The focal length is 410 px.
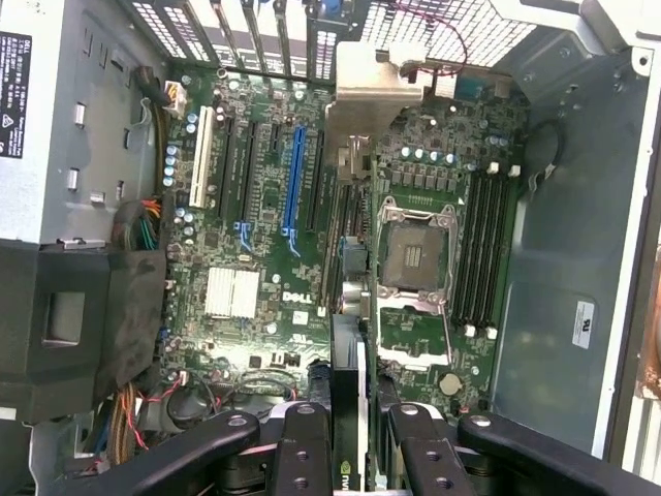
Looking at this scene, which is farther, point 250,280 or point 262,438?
point 250,280

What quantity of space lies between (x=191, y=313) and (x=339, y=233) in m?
0.151

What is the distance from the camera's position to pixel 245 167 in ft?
1.175

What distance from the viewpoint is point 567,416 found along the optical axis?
263 millimetres

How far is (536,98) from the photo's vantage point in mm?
320

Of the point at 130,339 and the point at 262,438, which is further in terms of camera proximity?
the point at 130,339

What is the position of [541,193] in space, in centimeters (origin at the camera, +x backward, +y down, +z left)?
(-34.5, -5.0, -18.1)

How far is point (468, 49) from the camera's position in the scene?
30.5 cm

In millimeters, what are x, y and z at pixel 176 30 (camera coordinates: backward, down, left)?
(-293, -162, 112)

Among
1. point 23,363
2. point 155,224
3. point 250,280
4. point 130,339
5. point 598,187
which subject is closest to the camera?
point 23,363

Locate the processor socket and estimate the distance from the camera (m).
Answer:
(413, 253), 0.370 m

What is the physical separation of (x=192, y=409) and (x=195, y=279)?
11.8cm

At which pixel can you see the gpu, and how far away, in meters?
(350, 357), 0.134 meters

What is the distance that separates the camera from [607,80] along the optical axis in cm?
25.7

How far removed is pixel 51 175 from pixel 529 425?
365 millimetres

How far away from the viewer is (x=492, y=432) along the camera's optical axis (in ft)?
0.306

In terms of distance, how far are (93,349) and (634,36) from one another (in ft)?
1.188

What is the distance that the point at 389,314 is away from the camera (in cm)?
37.3

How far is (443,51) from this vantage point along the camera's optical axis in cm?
31.5
